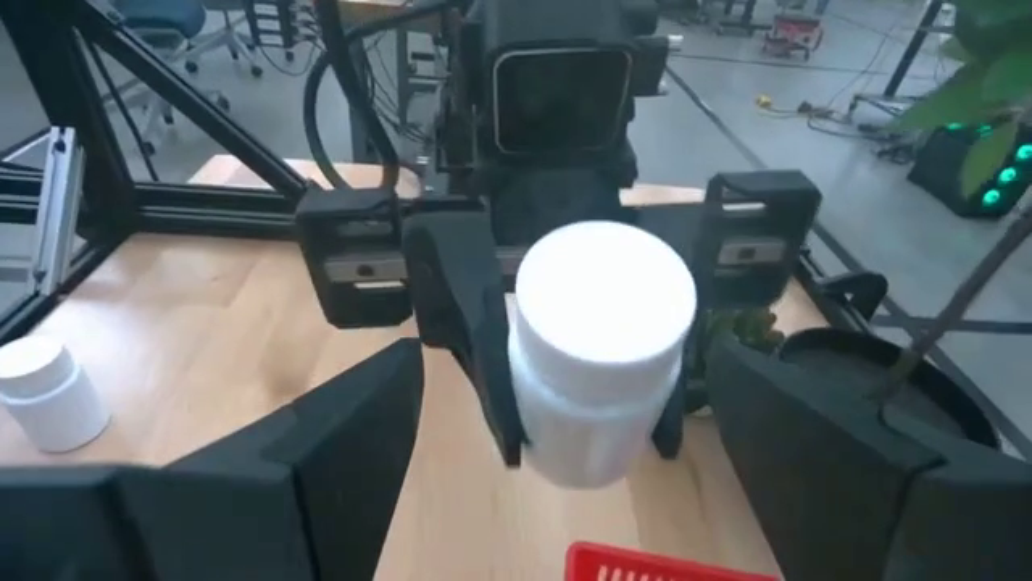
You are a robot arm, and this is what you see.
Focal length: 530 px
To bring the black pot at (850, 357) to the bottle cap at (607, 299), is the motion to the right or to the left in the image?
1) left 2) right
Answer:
1
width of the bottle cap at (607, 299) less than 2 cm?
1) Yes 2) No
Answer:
2
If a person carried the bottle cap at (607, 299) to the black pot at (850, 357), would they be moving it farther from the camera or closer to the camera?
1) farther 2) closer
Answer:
1
